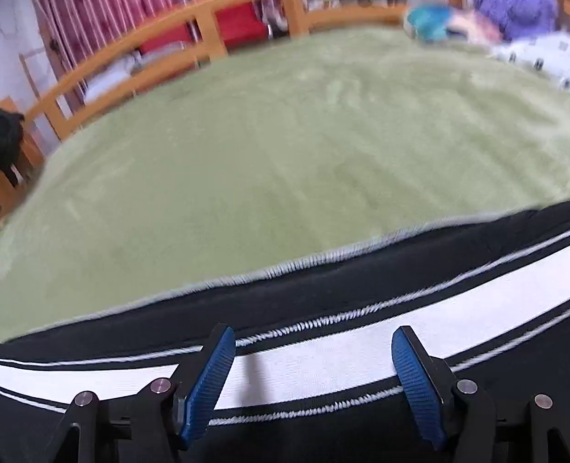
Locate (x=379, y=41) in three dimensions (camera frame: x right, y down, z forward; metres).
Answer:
(0.245, -0.548, 0.642)

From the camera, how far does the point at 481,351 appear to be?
10.5cm

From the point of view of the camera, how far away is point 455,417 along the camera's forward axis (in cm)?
5.5

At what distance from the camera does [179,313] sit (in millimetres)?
167

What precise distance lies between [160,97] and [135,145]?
0.296 metres

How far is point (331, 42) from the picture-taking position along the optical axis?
2.196 ft

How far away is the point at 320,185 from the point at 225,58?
29.76 inches

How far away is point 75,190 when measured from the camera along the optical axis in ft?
1.530

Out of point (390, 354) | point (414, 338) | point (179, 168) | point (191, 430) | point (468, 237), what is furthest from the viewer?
point (179, 168)

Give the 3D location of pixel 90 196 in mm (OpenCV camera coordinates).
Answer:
(-340, -69, 410)

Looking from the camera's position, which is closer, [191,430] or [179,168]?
[191,430]

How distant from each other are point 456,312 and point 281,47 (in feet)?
2.788

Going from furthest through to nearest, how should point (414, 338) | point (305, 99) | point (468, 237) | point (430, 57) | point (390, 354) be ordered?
point (430, 57)
point (305, 99)
point (468, 237)
point (390, 354)
point (414, 338)

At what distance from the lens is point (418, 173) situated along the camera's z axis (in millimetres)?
237

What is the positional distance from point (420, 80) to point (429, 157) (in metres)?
0.245

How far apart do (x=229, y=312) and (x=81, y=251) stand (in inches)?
10.87

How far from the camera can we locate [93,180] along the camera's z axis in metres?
0.457

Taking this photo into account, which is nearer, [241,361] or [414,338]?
[414,338]

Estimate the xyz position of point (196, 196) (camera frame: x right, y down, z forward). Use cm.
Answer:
(-9.5, -3.9, 29.7)

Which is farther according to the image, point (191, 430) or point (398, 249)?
point (398, 249)

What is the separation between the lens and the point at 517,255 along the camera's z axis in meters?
0.120

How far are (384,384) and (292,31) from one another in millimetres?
988

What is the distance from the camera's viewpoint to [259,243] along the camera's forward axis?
0.735ft
